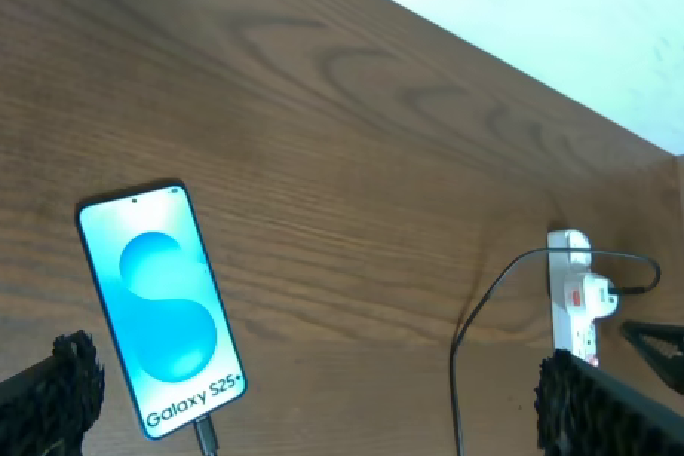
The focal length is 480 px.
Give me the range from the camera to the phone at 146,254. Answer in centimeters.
32cm
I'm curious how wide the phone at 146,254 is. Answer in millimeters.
73mm
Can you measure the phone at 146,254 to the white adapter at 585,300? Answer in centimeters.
47cm
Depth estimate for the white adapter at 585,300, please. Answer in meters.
0.54m
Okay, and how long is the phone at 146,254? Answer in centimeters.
16cm
